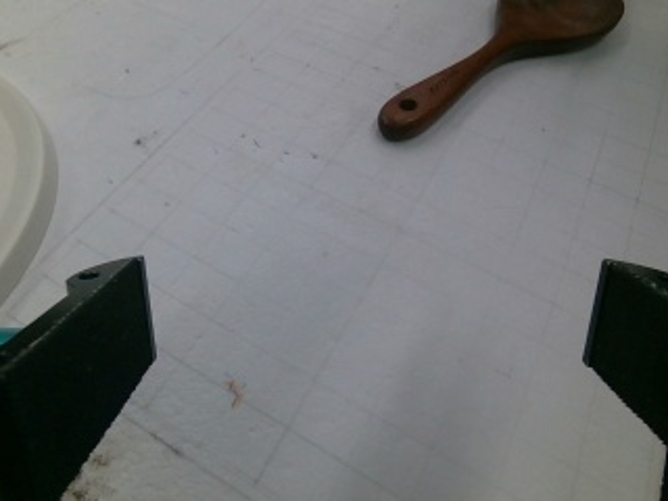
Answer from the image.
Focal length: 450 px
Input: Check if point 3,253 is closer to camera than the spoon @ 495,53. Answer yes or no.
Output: Yes
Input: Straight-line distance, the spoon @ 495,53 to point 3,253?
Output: 27cm
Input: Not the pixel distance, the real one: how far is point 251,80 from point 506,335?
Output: 19cm
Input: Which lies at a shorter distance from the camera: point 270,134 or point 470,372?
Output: Point 470,372
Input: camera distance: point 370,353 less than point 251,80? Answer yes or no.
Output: Yes
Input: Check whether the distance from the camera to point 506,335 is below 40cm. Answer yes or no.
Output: Yes
